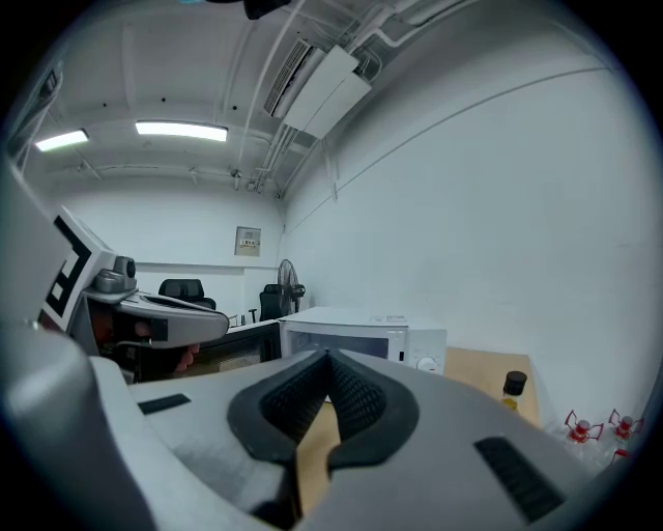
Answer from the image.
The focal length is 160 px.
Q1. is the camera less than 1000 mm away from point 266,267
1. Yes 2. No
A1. 2.

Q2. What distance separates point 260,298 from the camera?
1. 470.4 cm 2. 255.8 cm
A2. 2.

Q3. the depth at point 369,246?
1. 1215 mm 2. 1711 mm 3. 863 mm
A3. 1.

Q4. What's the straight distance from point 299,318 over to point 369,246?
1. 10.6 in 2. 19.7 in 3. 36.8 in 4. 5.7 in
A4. 3.

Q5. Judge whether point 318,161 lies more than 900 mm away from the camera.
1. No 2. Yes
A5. 2.

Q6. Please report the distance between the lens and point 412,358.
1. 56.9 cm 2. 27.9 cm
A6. 2.

